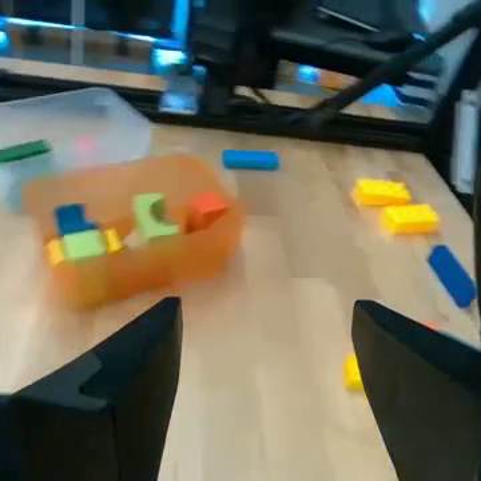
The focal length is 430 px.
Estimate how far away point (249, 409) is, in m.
0.339
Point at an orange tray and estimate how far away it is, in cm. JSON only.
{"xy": [102, 279], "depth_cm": 37.2}
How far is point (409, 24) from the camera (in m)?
0.967
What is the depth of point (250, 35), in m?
0.592
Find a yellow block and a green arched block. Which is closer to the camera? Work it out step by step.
Yellow block: at (408, 219), depth ~ 53.3 cm
Green arched block: at (150, 205), depth ~ 41.0 cm
Depths: 41.0 < 53.3
Answer: green arched block
